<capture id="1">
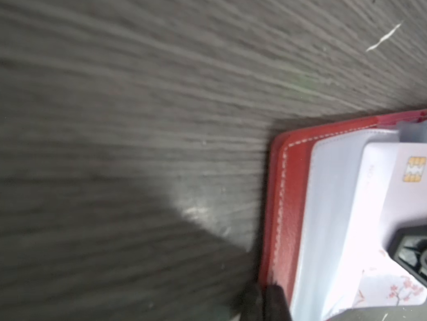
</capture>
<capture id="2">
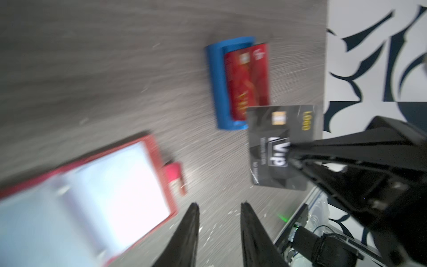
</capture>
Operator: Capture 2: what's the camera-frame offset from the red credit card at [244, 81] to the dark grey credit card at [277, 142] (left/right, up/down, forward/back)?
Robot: Right: 1.4 cm, down: 6.6 cm and back: 6.0 cm.
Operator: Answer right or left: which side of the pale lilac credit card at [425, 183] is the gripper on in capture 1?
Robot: Left.
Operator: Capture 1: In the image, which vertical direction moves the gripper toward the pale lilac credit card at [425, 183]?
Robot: Up.
